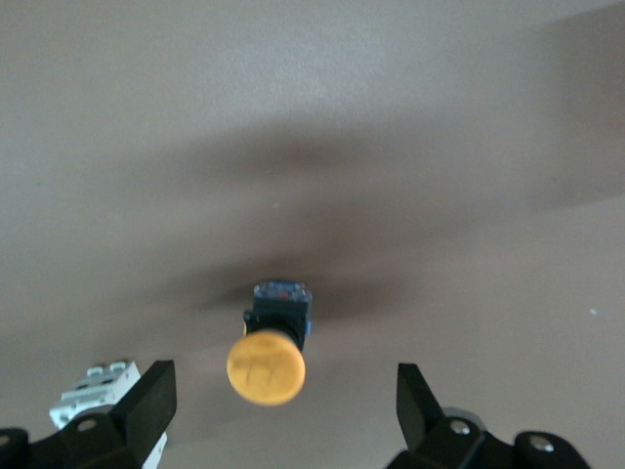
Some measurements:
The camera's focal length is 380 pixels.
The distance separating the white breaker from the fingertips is sixteen centimetres.
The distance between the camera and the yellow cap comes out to eighteen centimetres.
